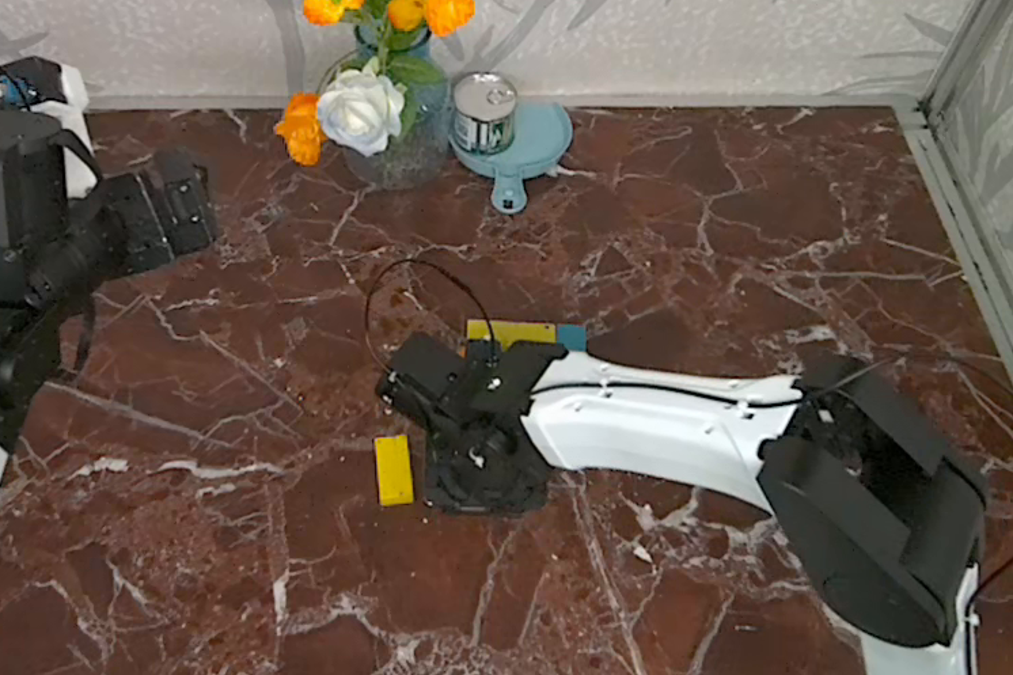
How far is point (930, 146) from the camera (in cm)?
123.9
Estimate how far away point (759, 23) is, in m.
1.194
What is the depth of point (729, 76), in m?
1.259
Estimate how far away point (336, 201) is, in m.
1.141
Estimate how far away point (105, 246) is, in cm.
60.0
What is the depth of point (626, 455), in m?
0.605
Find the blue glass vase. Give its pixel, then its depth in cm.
(390, 55), 101.6 cm
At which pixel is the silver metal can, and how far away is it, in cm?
(484, 98), 116.3 cm
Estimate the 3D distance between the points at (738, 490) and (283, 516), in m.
0.483
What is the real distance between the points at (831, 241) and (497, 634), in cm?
56.9
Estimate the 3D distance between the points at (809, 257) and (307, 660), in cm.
66.3
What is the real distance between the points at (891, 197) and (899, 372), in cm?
23.7
